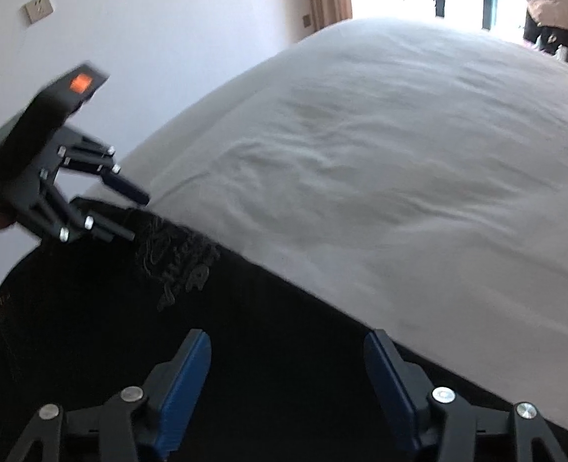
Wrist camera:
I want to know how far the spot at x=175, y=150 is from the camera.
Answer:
364 mm
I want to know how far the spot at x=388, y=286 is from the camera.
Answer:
198 mm
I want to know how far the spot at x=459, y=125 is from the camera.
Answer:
310 mm
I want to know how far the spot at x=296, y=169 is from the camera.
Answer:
304 mm
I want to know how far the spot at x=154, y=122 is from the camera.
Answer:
1243 mm
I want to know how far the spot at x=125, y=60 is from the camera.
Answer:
981 mm
